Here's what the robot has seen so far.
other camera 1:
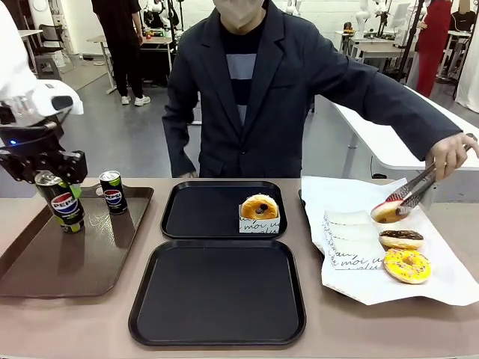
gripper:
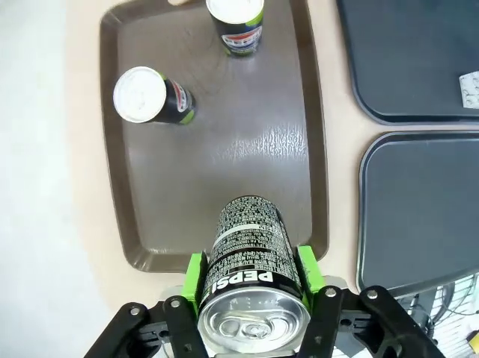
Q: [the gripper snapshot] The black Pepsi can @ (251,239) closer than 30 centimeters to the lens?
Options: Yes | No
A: Yes
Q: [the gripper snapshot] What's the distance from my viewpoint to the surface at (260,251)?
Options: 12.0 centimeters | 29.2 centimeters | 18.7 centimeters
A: 12.0 centimeters
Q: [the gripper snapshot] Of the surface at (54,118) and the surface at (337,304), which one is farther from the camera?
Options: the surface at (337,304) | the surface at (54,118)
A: the surface at (54,118)
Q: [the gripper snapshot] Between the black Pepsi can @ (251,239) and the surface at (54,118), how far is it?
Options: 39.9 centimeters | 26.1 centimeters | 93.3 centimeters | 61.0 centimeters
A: 39.9 centimeters
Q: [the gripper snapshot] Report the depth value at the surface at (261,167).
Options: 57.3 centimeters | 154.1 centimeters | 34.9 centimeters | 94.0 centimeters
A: 34.9 centimeters
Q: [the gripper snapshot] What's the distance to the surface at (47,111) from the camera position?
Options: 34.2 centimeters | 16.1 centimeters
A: 34.2 centimeters
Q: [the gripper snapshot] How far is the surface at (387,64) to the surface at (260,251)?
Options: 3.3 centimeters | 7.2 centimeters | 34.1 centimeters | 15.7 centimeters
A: 34.1 centimeters
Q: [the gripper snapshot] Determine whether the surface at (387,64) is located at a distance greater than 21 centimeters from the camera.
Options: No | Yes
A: Yes
